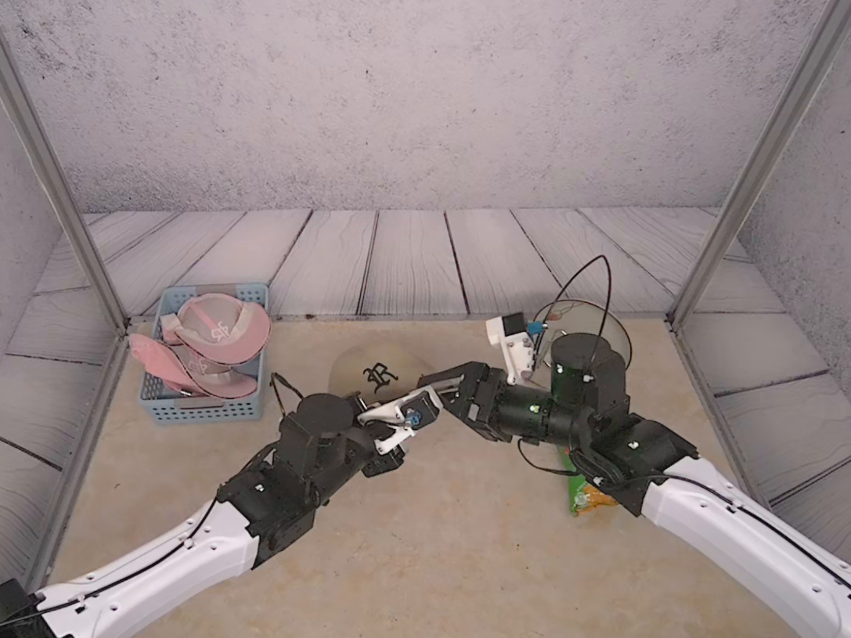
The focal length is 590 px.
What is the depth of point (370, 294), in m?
1.228
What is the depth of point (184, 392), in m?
1.062
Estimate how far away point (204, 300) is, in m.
1.170
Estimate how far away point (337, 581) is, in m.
0.883
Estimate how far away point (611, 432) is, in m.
0.593
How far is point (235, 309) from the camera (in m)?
1.160
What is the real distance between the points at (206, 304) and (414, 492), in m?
0.547
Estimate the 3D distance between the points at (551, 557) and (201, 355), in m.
0.665
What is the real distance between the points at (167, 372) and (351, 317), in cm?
41.4
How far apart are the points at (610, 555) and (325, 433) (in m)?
0.576
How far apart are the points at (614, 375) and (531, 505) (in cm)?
45.7
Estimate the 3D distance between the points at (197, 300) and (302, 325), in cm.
21.5
